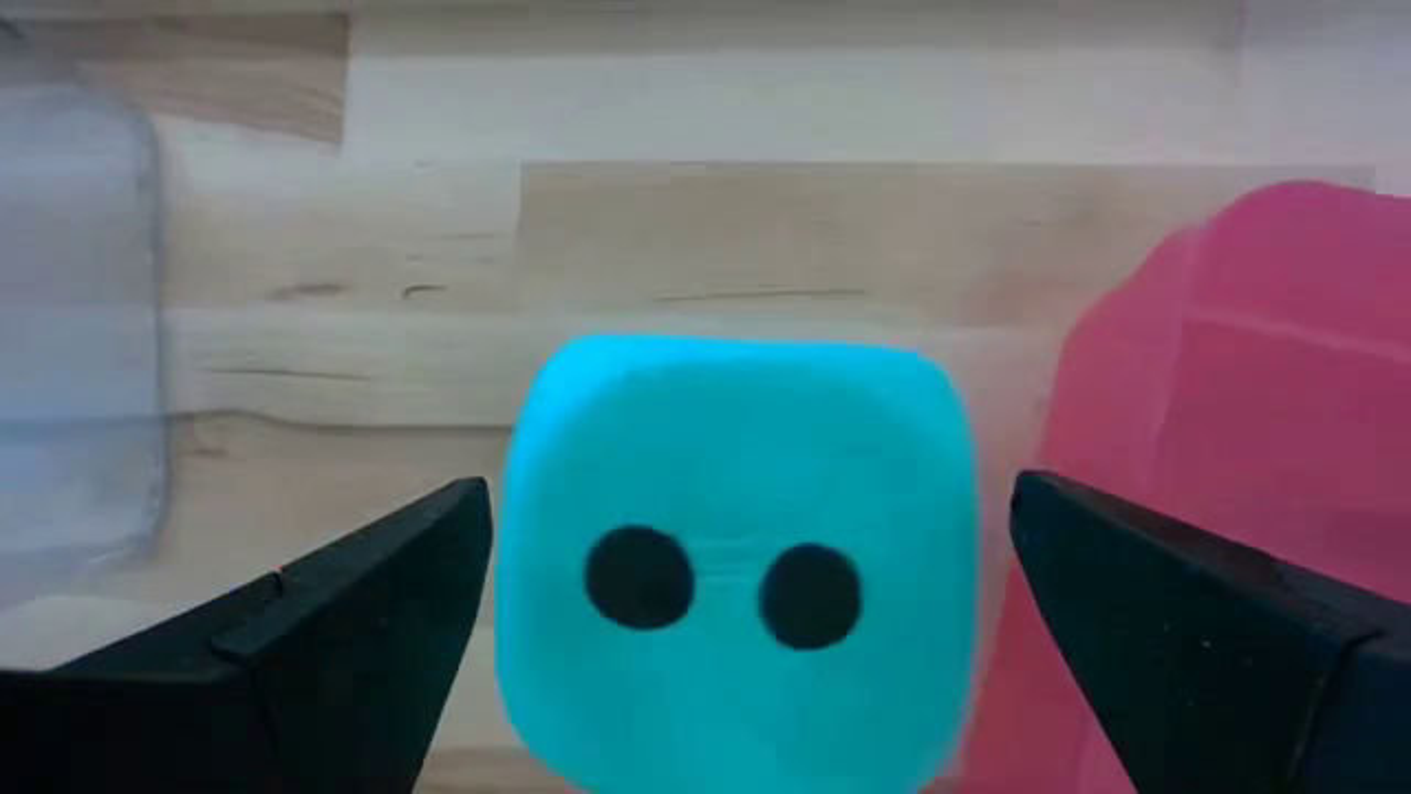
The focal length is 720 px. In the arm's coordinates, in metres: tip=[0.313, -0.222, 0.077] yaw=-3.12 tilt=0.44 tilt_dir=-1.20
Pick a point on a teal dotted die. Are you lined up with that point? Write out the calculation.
Teal dotted die: pixel (737, 576)
Going straight down, the gripper lands at: (776, 512)
Gap right in the image ≈ -0.006 m
Gap up in the image ≈ -0.011 m
Image right, in the arm's axes = (cos(yaw), sin(yaw)) = (cos(-3.12), sin(-3.12)) = (-1.000, -0.022)
Image up, in the arm's axes = (-sin(yaw), cos(yaw)) = (0.022, -1.000)
Move = gap right · image right + gap up · image up = -0.006 · (-1.000, -0.022) + (-0.011) · (0.022, -1.000) = (0.006, 0.011) m
Goal = tip + move = (0.313, -0.222) + (0.006, 0.011) = (0.319, -0.211) m
Length of the move = √(0.006² + 0.011²) = 0.013 m
Lined up (within 0.02 m)? 0.013 < 0.02, so yes
